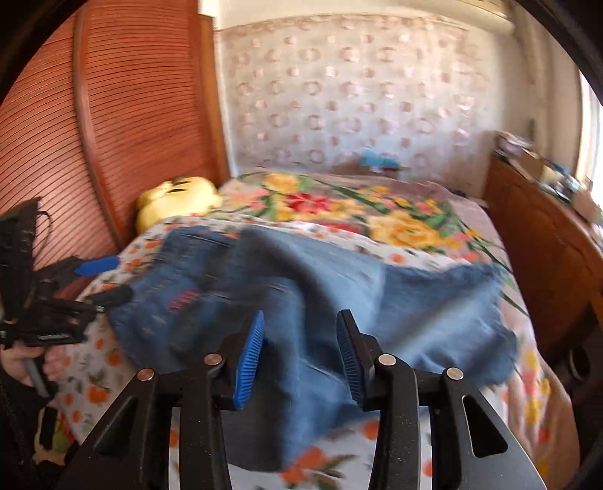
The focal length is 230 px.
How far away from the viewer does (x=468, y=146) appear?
4.352 feet

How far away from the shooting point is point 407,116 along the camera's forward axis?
4.662ft

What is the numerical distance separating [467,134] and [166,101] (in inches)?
78.20

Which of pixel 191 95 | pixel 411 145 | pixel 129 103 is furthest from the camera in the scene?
pixel 411 145

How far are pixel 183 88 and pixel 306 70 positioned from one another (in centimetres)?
106.7

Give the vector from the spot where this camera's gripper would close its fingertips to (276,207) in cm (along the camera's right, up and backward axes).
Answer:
(-10.6, 23.8, -85.6)

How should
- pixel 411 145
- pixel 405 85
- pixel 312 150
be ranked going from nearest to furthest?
1. pixel 405 85
2. pixel 411 145
3. pixel 312 150

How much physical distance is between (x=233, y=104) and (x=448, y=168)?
192.8 centimetres

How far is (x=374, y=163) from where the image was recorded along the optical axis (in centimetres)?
164.5

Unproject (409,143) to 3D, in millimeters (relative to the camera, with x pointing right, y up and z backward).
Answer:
(854, 872, -1539)

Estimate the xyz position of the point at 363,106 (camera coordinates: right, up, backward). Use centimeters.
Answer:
(48.3, 115.0, -149.2)

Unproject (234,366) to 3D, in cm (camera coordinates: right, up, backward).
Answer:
(-2.2, -3.8, -7.0)

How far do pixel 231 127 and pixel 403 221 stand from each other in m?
1.817

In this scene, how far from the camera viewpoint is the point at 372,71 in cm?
128.7

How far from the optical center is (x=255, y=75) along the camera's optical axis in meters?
1.524

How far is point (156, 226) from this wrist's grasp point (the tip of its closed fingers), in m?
0.454

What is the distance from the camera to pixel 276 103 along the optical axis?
165.7cm

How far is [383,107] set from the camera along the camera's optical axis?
145.0 centimetres

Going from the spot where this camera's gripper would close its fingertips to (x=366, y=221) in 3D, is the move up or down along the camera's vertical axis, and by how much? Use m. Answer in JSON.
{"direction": "up", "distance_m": 0.168}

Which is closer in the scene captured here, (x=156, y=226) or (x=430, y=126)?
(x=156, y=226)

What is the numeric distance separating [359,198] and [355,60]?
4.057 feet

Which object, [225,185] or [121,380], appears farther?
[225,185]

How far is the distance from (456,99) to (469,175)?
24.92 inches

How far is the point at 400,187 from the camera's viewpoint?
111.4 cm

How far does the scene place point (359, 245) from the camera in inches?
13.23

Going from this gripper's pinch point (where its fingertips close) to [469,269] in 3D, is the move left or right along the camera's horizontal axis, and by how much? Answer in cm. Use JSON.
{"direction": "right", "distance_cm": 21.4}

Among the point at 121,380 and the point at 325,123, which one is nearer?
the point at 121,380
